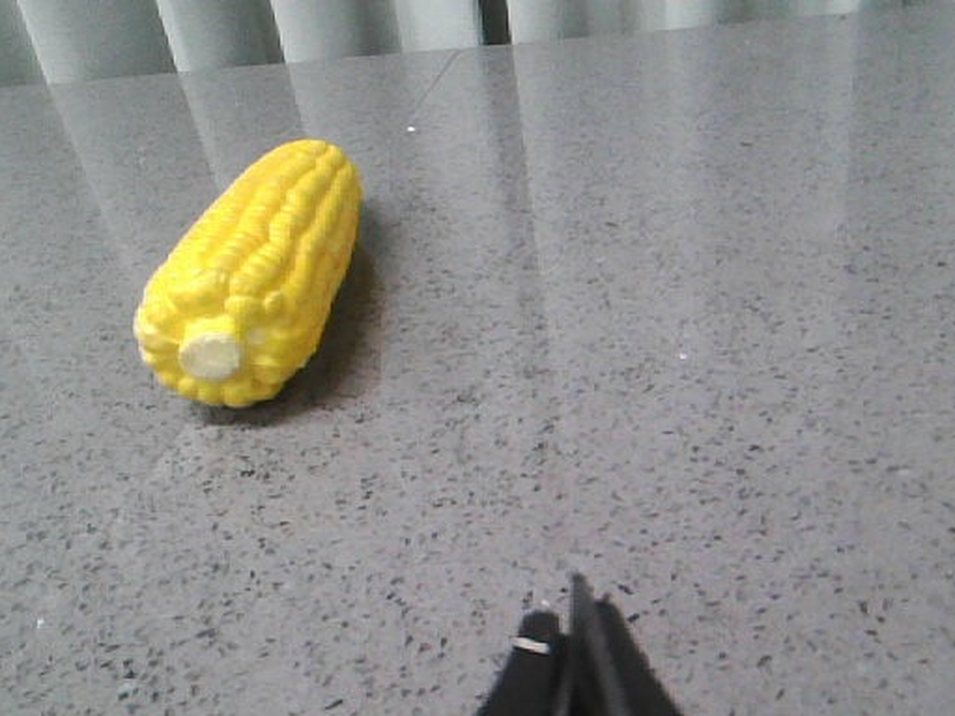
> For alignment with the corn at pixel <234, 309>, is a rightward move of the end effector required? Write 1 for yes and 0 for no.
0
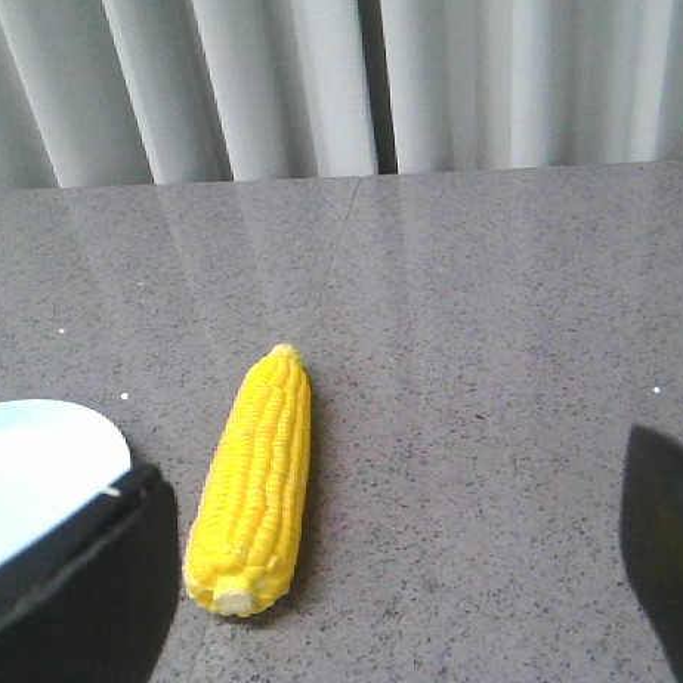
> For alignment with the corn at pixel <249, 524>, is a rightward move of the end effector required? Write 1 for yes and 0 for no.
0
